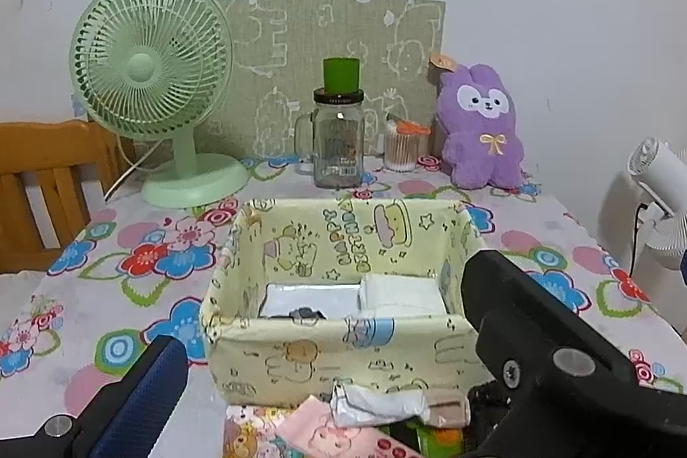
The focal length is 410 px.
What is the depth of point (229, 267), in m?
0.28
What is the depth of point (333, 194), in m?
0.58
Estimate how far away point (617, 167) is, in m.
0.79
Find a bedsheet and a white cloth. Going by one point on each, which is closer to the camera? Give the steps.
Bedsheet: at (130, 281), depth ≈ 38.9 cm
White cloth: at (386, 296), depth ≈ 33.3 cm
Depths: 33.3 < 38.9
Answer: white cloth
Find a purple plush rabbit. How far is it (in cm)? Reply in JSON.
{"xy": [476, 111], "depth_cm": 59.7}
